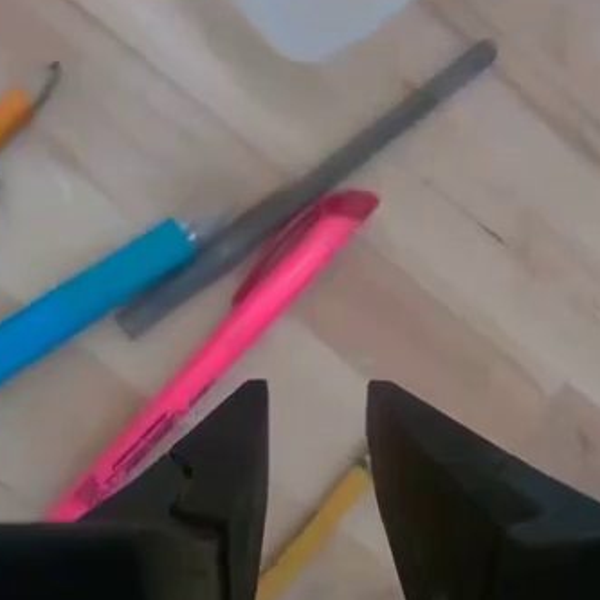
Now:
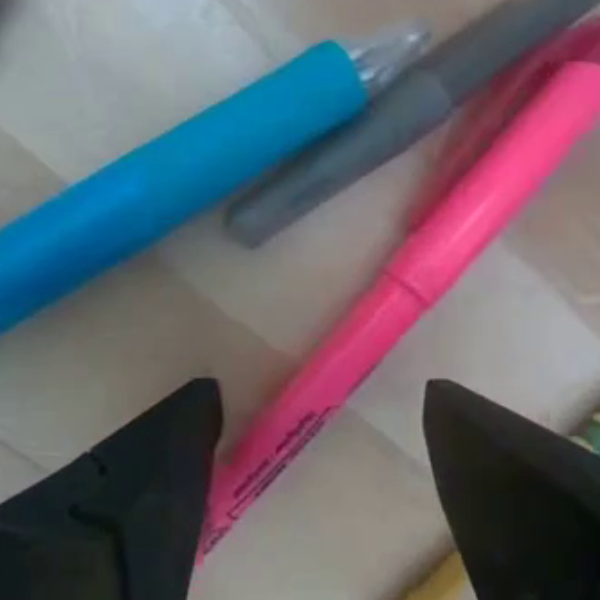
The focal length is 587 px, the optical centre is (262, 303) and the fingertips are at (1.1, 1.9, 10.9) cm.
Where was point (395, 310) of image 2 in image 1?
[217, 358]
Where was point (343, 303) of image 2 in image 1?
[184, 361]
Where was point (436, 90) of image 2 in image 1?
[239, 238]
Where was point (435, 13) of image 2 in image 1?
[237, 198]
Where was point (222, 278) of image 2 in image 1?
[115, 357]
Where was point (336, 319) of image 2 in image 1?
[180, 370]
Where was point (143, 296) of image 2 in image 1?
[68, 369]
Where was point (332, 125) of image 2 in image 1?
[175, 265]
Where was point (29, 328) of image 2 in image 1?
out of view
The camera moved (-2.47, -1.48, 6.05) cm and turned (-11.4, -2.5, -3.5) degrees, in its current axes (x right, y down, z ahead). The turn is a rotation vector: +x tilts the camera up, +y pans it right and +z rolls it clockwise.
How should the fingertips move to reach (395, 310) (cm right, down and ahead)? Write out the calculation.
Same point in image 1: (217, 358)
Lens distortion: small
Without the rotation = (217, 358) rotated by (11.4, 2.5, 3.5) degrees = (243, 239)
Disparity in x = 243 - 395 = -152 px
Pixels from centre = 243 - 262 = -19 px
Depth = (focal length * move right - pixels from centre * move ahead) / disparity = (587 * (-2.47) - (-19) * 6.05) / (-152) = (-1449.89 - (-114.95)) / (-152) = -1334.94 / (-152) = 8.8 cm
Right of the camera = (x - centre x) * depth / focal length = (395 - 262) * 8.8 / 587 = 2.0 cm
Down from the camera = (y - centre y) * depth / focal length = (310 - 303) * 8.8 / 587 = 0.1 cm
From the fingertips = (right, down, depth) - fingertips = (2.0, 0.1, 8.8) - (1.1, 1.9, 10.9) = (0.9, -1.8, -2.1) cm
Between the fingers? no
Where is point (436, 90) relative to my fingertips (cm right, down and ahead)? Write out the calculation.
Same point in image 1: (239, 238)
Lens distortion: small
Without the rotation = (239, 238) rotated by (11.4, 2.5, 3.5) degrees = (272, 115)
Disparity in x = 272 - 436 = -164 px
Pixels from centre = 272 - 262 = 10 px
Depth = (focal length * move right - pixels from centre * move ahead) / disparity = (587 * (-2.47) - 10 * 6.05) / (-164) = (-1449.89 - 60.5) / (-164) = -1510.39 / (-164) = 9.2 cm
Right of the camera = (x - centre x) * depth / focal length = (436 - 262) * 9.2 / 587 = 2.7 cm
Down from the camera = (y - centre y) * depth / focal length = (90 - 303) * 9.2 / 587 = -3.3 cm
From the fingertips = (right, down, depth) - fingertips = (2.7, -3.3, 9.2) - (1.1, 1.9, 10.9) = (1.6, -5.2, -1.7) cm
Between the fingers? no
